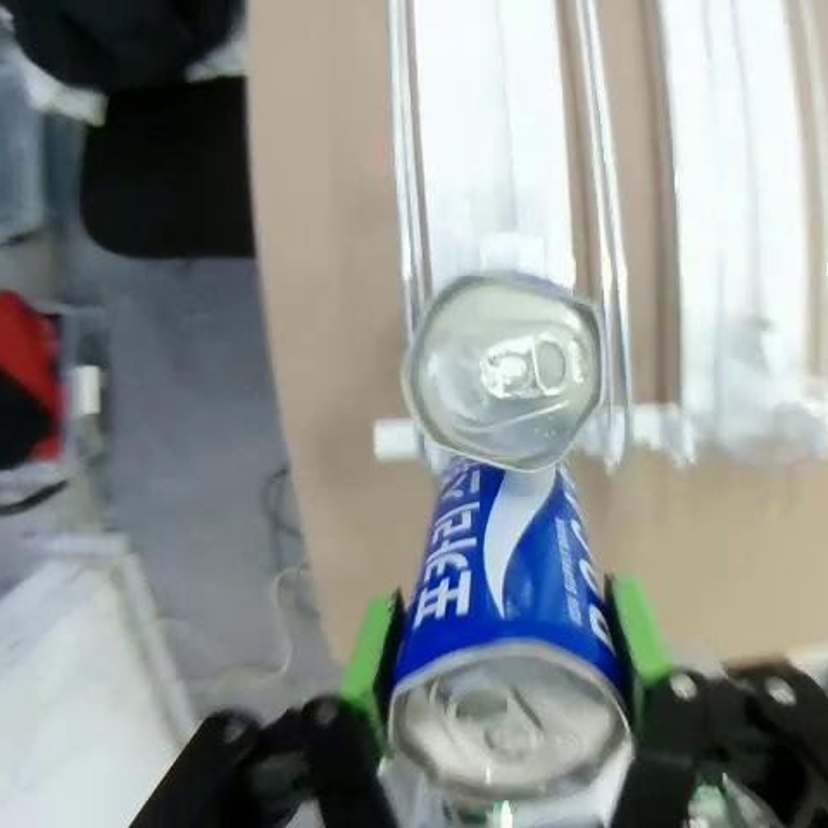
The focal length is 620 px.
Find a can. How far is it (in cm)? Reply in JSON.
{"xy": [508, 711], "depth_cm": 11.6}
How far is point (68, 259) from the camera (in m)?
1.16
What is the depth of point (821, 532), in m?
0.32
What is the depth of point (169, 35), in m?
0.54
